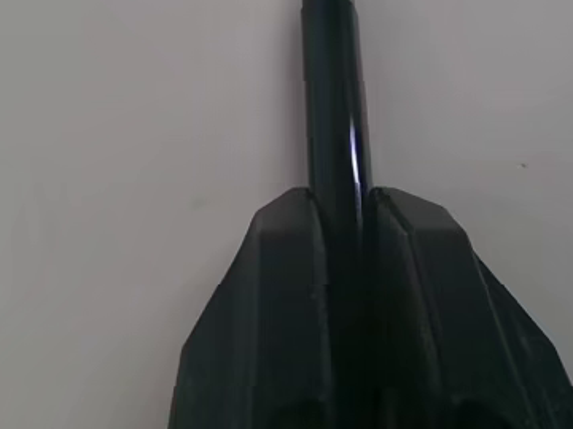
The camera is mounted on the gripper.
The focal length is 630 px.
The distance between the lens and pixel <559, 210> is 10 cm.
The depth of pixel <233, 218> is 10 cm.
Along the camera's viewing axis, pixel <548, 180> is 10 cm out.
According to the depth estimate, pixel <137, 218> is 10 cm from the camera.
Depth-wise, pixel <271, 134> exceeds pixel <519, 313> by 4 cm.
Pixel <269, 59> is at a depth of 11 cm.
